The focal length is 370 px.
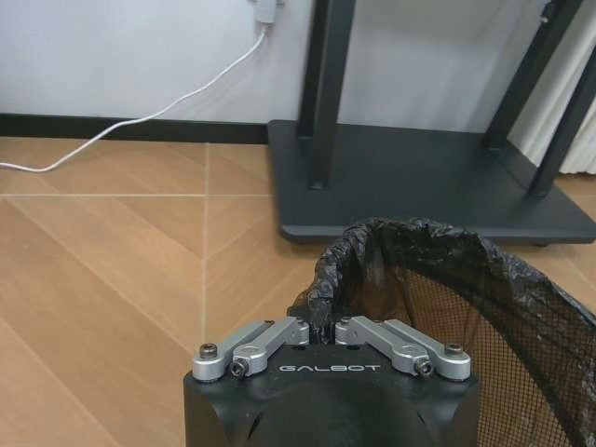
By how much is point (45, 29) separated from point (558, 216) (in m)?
1.172

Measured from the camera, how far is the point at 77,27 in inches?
30.29

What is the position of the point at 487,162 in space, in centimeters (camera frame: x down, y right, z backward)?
(-17.2, 48.2, -93.9)

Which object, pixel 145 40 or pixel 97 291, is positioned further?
pixel 145 40

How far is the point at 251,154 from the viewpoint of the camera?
3.220 ft

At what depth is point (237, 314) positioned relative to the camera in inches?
24.08

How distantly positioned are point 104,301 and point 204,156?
0.468 m

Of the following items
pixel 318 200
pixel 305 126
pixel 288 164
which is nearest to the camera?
pixel 318 200

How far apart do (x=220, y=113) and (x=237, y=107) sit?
0.151 ft

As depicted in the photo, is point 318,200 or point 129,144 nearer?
point 318,200

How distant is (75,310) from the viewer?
574mm

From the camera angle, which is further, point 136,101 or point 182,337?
point 136,101

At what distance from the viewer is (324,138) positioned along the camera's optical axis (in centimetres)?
69.4

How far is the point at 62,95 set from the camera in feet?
2.810

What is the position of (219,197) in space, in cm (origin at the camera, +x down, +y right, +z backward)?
(-7.1, -18.3, -83.0)

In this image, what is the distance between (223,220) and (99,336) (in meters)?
0.323

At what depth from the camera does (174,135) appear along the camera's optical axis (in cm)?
96.2

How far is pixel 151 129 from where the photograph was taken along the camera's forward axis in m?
0.943

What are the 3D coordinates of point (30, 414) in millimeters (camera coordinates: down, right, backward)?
(234, -341, -460)

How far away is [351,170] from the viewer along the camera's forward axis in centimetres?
82.4

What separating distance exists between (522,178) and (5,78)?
4.036 ft

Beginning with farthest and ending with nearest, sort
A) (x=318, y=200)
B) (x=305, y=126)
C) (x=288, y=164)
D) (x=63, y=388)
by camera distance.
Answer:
1. (x=305, y=126)
2. (x=288, y=164)
3. (x=318, y=200)
4. (x=63, y=388)

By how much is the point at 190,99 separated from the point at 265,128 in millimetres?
204
